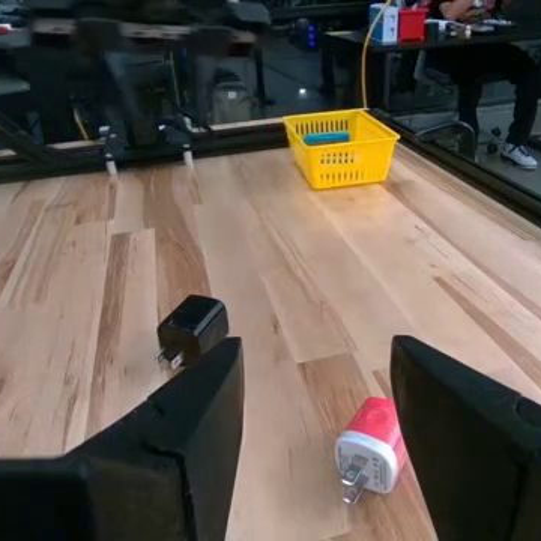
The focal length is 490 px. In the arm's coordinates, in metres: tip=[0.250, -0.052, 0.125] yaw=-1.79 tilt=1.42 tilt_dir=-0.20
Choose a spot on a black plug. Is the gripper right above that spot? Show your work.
Black plug: pixel (191, 329)
Going straight down, the gripper lands: below the image
Offset right in the image ≈ -0.075 m
Offset up in the image ≈ 0.166 m
Image right, in the arm's axes = (cos(yaw), sin(yaw)) = (cos(-1.79), sin(-1.79)) = (-0.217, -0.976)
Image up, in the arm's axes = (-sin(yaw), cos(yaw)) = (0.976, -0.217)
Move = offset right × image right + offset up × image up = -0.075 × (-0.217, -0.976) + 0.166 × (0.976, -0.217) = (0.178, 0.037) m
New position = tip + move = (0.250, -0.052) + (0.178, 0.037) = (0.428, -0.015) m
Length of the move = √(0.178² + 0.037²) = 0.182 m
Lined up (within 0.02 m)? 0.182 ≥ 0.02, so no
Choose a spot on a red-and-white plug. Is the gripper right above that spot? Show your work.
Red-and-white plug: pixel (368, 450)
Going straight down, the gripper lands: below the image
Offset right in the image ≈ 0.023 m
Offset up in the image ≈ 0.068 m
Image right, in the arm's axes = (cos(yaw), sin(yaw)) = (cos(-1.79), sin(-1.79)) = (-0.217, -0.976)
Image up, in the arm's axes = (-sin(yaw), cos(yaw)) = (0.976, -0.217)
Move = offset right × image right + offset up × image up = 0.023 × (-0.217, -0.976) + 0.068 × (0.976, -0.217) = (0.061, -0.037) m
New position = tip + move = (0.250, -0.052) + (0.061, -0.037) = (0.311, -0.089) m
Length of the move = √(0.061² + (-0.037)²) = 0.071 m
Lined up (within 0.02 m)? 0.071 ≥ 0.02, so no
